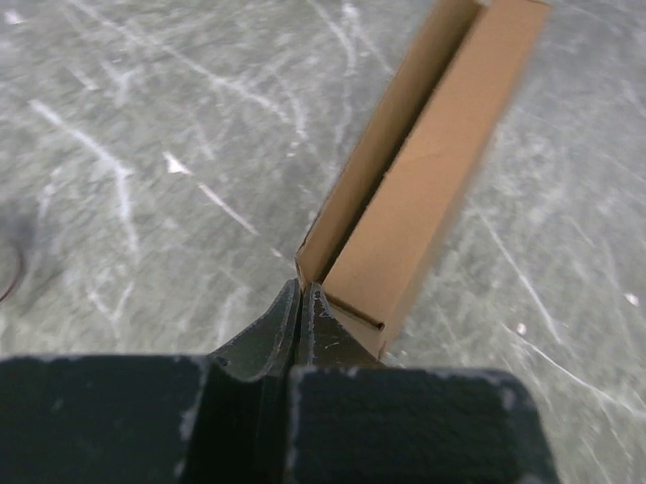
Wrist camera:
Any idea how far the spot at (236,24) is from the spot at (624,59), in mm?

403 mm

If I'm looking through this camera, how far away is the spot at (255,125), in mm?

327 mm

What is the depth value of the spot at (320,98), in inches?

13.6 in

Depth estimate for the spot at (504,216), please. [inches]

13.1 in

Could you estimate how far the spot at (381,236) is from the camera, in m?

0.172 m

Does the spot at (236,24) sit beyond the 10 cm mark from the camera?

yep

